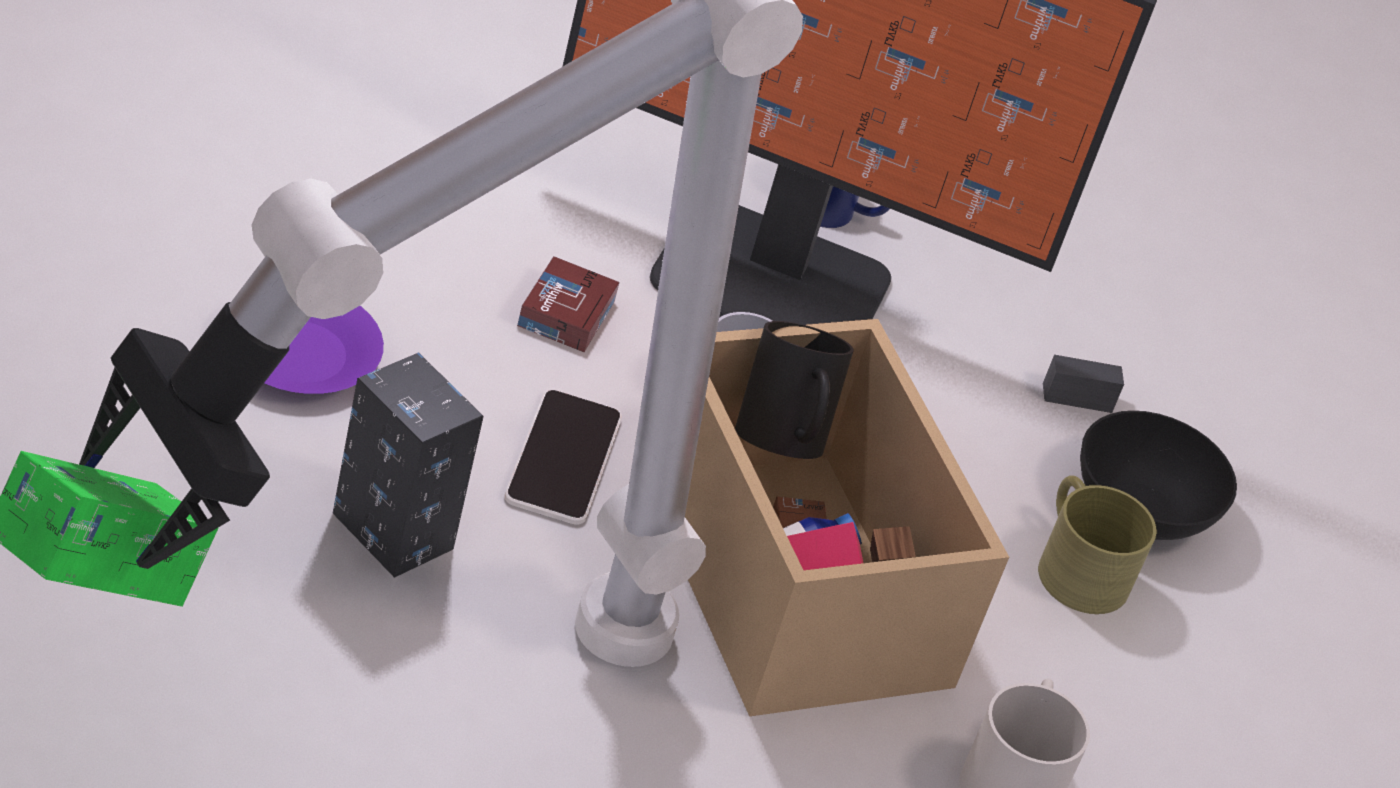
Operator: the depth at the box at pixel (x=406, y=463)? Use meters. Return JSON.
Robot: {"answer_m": 2.44}
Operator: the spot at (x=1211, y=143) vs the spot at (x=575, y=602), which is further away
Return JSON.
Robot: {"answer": "spot at (x=1211, y=143)"}
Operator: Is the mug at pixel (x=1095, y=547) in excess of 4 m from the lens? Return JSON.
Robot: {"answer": false}
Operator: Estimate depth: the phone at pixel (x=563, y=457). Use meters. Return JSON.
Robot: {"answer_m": 2.67}
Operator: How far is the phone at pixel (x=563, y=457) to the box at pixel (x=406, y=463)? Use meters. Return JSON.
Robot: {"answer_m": 0.25}
